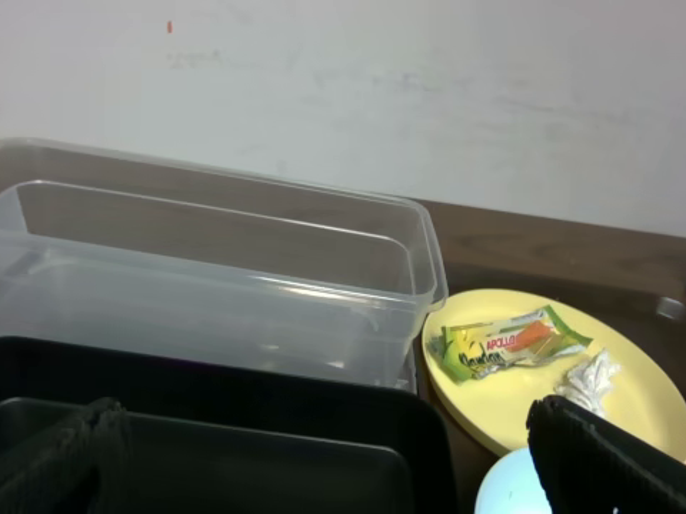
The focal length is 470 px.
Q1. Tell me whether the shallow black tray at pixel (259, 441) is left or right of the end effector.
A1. left

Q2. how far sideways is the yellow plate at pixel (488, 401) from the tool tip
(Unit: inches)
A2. 4.4 inches to the right

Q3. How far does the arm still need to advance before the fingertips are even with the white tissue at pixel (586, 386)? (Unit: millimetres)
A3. 191 millimetres

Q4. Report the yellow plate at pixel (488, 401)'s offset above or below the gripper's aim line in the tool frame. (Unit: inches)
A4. 6.4 inches down

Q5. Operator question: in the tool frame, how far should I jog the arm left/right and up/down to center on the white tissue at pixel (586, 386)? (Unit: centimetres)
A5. 18.9 centimetres to the right, 16.0 centimetres down

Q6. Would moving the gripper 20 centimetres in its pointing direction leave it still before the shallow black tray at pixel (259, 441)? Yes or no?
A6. no

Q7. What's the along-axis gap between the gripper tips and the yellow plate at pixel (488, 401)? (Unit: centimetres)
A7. 17.7 centimetres

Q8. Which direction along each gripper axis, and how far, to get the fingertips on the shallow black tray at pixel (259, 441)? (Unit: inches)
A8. 1.6 inches to the left, 5.7 inches down, 5.0 inches forward

